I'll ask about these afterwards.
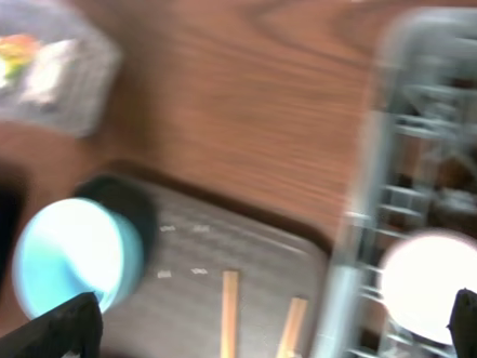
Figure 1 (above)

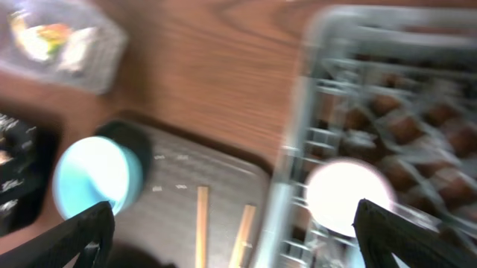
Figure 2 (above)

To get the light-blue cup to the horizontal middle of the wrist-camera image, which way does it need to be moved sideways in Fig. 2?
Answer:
Right.
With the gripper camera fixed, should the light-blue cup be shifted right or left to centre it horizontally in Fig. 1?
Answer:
Right.
